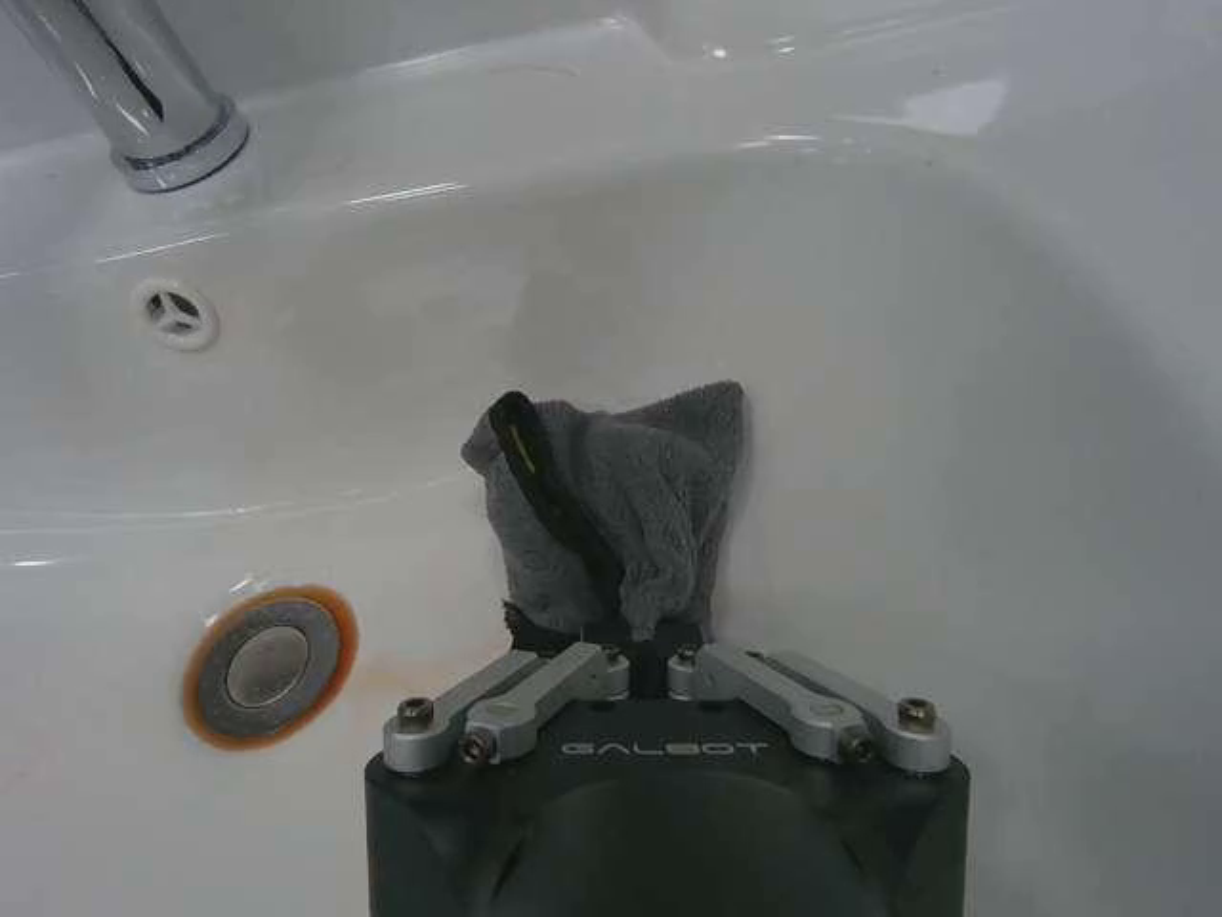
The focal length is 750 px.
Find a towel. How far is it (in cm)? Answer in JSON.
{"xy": [615, 509], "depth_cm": 21.3}
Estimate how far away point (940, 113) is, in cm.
20.3
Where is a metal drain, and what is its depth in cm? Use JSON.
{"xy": [264, 667], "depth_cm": 28.0}
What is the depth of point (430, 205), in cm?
23.5
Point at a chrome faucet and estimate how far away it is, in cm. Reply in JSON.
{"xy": [128, 88], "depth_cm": 24.6}
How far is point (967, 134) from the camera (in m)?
0.196
